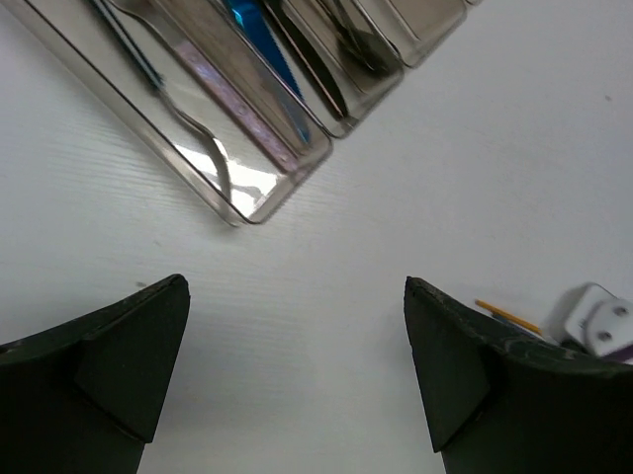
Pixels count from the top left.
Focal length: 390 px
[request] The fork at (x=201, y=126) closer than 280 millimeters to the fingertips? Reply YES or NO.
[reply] YES
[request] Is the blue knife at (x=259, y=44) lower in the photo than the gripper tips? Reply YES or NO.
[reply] NO.
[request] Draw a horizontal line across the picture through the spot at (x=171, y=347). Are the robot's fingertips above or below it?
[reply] In the picture, the robot's fingertips are above the spot at (x=171, y=347).
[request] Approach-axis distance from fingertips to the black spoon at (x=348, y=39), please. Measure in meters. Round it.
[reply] The black spoon at (x=348, y=39): 0.25 meters.
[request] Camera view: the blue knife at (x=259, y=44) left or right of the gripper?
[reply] Left.
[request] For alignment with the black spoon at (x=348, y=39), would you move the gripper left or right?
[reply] Hmm, right.
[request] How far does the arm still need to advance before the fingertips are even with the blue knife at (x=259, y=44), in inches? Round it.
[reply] Around 8 inches forward.
